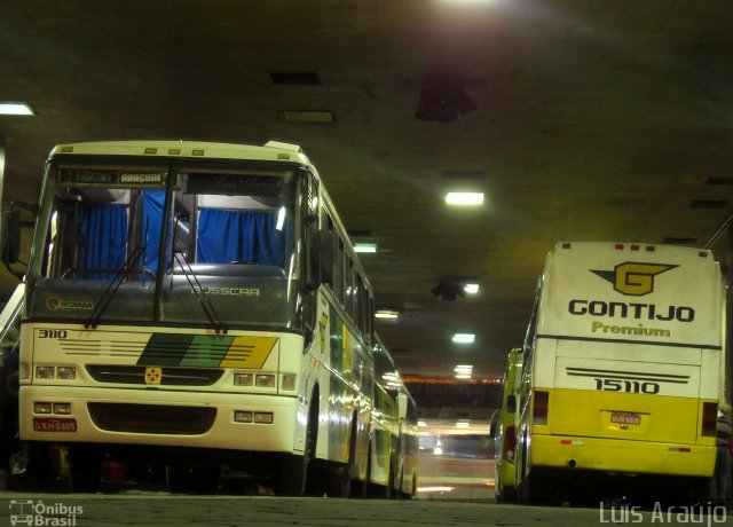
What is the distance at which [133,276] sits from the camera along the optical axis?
36.4ft

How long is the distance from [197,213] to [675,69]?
6.41 metres

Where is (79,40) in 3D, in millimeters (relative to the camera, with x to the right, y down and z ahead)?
(-3495, -2713, 14148)

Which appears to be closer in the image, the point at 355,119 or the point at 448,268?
the point at 355,119

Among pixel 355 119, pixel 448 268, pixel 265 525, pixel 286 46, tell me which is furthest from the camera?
pixel 448 268

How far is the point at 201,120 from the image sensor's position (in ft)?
56.2

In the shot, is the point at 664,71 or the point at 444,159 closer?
the point at 664,71

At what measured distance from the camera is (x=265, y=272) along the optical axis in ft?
36.6

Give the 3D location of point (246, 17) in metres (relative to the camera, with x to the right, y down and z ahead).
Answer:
(-1.36, -2.79, 13.17)

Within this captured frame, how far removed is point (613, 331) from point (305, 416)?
4724 millimetres

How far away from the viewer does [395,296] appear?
103ft

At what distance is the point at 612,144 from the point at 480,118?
2.27 m

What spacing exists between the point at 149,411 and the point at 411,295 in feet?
67.0

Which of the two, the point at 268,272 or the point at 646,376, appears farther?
the point at 646,376

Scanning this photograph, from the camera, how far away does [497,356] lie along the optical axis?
42.5 metres

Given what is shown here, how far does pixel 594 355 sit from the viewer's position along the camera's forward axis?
1444cm

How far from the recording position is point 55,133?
1819cm

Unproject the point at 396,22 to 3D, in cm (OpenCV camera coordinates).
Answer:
(34, -272, 1309)

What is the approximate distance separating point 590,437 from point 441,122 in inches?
182

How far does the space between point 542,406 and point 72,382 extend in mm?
6117

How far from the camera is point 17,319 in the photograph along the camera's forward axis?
13953 mm

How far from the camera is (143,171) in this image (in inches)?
452

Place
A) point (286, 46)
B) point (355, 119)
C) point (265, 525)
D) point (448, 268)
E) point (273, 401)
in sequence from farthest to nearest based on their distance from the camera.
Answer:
point (448, 268) > point (355, 119) > point (286, 46) > point (273, 401) > point (265, 525)
